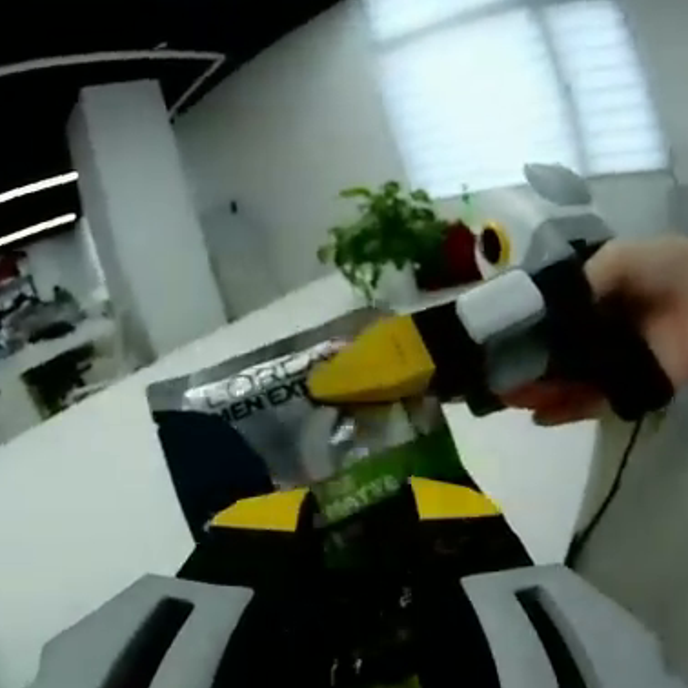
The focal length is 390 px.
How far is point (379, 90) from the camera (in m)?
2.374
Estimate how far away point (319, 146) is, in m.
2.830
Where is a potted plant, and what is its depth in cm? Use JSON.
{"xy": [399, 232], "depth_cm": 103.0}
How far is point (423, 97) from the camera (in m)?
2.228
